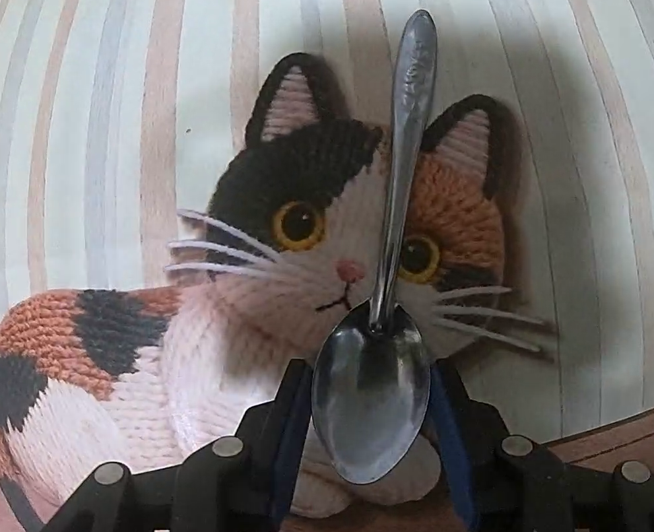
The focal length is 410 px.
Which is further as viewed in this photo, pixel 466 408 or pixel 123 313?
pixel 123 313

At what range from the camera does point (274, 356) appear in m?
0.127

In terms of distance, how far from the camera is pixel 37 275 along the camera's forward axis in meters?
0.140

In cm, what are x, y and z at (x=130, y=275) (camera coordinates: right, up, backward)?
(-7.1, -0.4, -13.4)

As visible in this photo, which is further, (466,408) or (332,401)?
(332,401)

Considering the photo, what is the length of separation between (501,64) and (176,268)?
13.6 cm

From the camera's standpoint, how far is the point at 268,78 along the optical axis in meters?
0.131

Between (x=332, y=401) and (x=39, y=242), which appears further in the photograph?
(x=39, y=242)

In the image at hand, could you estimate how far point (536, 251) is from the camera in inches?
4.70

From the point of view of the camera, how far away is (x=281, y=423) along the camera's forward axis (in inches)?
3.41

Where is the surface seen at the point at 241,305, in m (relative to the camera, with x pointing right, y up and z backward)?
(-0.028, -0.013, -0.129)

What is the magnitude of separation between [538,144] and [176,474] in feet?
0.468

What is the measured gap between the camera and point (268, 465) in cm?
7.3

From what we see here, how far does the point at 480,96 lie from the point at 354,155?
4.9 centimetres

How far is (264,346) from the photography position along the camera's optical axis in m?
0.128

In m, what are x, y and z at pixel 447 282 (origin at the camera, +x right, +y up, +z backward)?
(0.038, -0.005, -0.122)

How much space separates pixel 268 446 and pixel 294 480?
0.54 inches

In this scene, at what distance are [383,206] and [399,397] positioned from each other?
0.193 feet

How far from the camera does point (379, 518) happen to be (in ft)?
0.400

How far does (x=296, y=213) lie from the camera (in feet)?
0.421

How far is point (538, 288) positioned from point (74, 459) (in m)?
0.196
